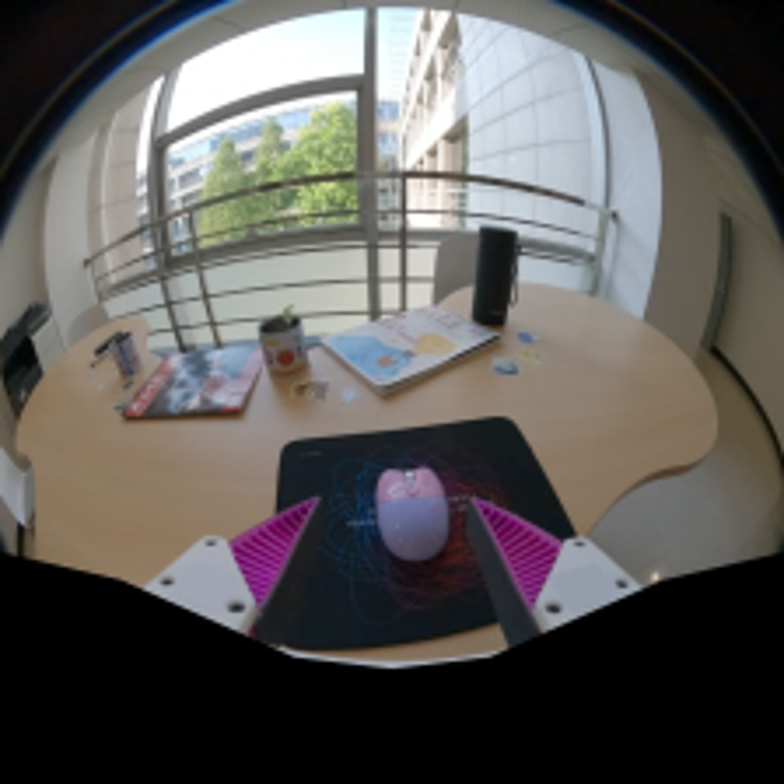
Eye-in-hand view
<question>Jaw opening for the white mouse at (414, 512) in mm? No need to be exact. Reply in plain English.</question>
<answer>Around 58 millimetres across.</answer>
<question>As seen in the photo, which lies farther from the camera: the white mouse at (414, 512) or the wooden tabletop at (596, 404)? Reply in plain English.</question>
<answer>It would be the wooden tabletop.</answer>
<question>Let me know the depth of the book at (190, 383). Report lengths in mm. No need to be exact. Reply in plain English.</question>
<answer>Depth: 463 millimetres.</answer>
<question>What's the range from the camera to the cup at (285, 348) in mm? No need to be exact. Reply in plain English.</question>
<answer>Approximately 442 millimetres.</answer>
